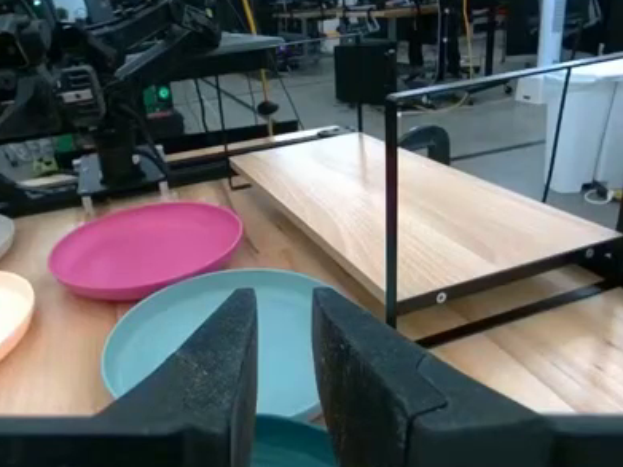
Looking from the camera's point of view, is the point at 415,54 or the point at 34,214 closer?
the point at 34,214

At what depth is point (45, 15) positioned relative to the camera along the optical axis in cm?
54.0

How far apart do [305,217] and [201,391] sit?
1.393ft

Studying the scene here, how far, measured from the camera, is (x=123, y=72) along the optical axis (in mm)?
667

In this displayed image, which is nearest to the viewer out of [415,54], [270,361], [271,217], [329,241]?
[270,361]

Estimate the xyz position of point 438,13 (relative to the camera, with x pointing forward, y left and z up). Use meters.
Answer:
(3.687, -0.875, 1.537)

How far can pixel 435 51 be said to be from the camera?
388.0 cm

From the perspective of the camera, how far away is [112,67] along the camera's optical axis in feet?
2.064

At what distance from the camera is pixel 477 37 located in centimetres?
394.4

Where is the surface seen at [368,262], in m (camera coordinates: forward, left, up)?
(0.402, -0.042, -0.021)

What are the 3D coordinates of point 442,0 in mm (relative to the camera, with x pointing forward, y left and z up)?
(3663, -893, 1616)

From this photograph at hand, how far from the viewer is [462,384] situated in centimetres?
6.9

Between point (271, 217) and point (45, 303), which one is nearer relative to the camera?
point (45, 303)

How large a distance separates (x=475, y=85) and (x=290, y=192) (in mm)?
254

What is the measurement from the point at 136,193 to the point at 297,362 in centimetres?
43.8

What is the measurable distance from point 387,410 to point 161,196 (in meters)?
0.667

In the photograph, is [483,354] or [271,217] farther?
[271,217]

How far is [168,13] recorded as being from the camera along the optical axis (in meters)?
0.747

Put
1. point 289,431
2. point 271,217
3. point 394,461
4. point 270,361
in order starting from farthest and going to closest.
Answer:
1. point 271,217
2. point 270,361
3. point 289,431
4. point 394,461

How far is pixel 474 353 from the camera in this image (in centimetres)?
37.7

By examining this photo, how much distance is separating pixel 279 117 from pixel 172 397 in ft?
5.123

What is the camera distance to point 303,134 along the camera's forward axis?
0.861m

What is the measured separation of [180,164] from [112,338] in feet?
1.415
